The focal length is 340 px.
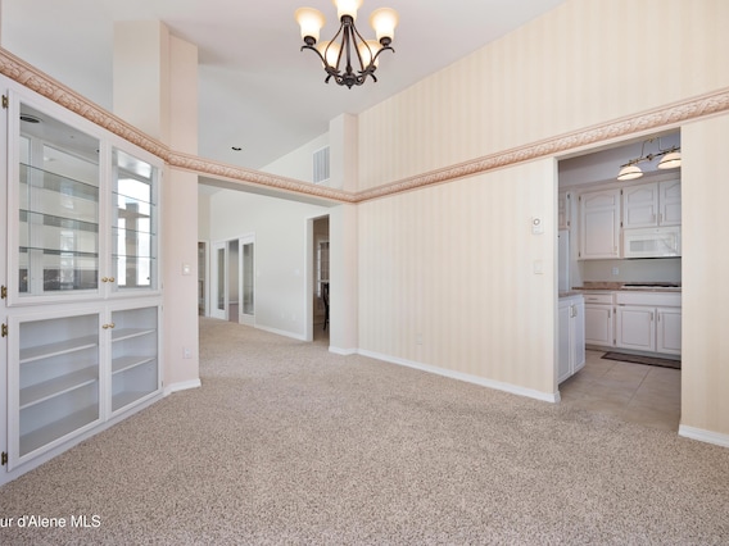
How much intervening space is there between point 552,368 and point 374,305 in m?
2.41

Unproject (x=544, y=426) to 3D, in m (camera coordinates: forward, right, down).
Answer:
(2.50, 1.38, 1.16)

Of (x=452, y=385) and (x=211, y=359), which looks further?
(x=211, y=359)

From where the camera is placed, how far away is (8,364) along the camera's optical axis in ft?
6.39

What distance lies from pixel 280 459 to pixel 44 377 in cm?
183

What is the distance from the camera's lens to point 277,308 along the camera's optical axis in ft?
22.8

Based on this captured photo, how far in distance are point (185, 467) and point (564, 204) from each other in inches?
231

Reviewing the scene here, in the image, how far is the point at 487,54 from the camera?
11.2 ft

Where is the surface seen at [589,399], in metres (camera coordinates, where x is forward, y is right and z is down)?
(3.04, 2.10, 1.17)

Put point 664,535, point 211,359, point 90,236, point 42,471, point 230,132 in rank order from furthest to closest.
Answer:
point 230,132, point 211,359, point 90,236, point 42,471, point 664,535

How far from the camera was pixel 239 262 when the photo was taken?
8.46m

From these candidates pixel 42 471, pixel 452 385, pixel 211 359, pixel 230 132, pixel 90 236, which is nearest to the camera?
pixel 42 471

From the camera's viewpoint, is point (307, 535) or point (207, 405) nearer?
point (307, 535)

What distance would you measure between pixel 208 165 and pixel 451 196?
2.62 metres

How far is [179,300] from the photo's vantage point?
136 inches

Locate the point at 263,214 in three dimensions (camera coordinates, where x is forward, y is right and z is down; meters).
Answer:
(7.41, -2.14, -1.26)

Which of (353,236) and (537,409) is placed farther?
(353,236)

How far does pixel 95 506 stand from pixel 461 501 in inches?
71.5

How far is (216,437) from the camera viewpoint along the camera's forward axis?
246cm

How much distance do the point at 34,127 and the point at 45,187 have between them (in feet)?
1.41

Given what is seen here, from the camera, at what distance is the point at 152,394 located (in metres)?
3.11

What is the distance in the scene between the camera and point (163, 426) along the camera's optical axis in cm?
266

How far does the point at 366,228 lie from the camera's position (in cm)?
487
